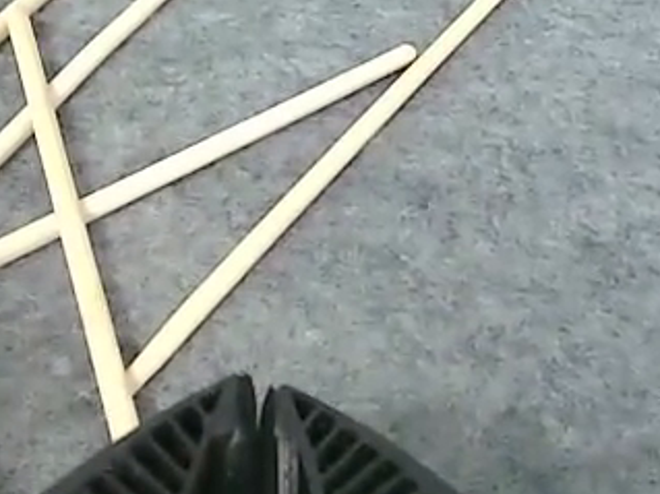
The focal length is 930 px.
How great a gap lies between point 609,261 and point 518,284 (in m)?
0.025

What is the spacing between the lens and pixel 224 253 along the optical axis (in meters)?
0.213

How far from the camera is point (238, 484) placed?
0.396ft

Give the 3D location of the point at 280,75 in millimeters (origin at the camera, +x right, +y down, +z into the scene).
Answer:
(-13, -45, 245)

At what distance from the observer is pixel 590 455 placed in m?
0.199

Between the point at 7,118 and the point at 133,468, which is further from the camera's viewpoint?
the point at 7,118

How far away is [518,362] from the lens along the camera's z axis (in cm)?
20.7

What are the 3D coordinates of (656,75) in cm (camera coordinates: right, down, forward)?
(9.1, -4.8, 25.8)

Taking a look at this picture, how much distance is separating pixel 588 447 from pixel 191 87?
13.0 centimetres

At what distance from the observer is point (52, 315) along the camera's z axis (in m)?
0.200

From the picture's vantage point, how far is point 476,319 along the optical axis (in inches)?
8.29

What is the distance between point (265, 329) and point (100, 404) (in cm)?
3.8

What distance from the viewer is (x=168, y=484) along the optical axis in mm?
110

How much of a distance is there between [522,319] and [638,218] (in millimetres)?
45

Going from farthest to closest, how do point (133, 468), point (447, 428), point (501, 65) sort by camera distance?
point (501, 65), point (447, 428), point (133, 468)

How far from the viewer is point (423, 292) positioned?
21.3 centimetres

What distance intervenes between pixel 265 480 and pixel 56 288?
3.76 inches

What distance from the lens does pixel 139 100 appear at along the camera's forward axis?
0.235 meters

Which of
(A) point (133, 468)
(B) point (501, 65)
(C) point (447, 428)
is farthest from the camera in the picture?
(B) point (501, 65)

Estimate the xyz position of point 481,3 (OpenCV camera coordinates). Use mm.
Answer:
(43, -70, 265)

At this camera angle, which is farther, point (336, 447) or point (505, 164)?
point (505, 164)

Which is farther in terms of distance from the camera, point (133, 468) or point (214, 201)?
point (214, 201)
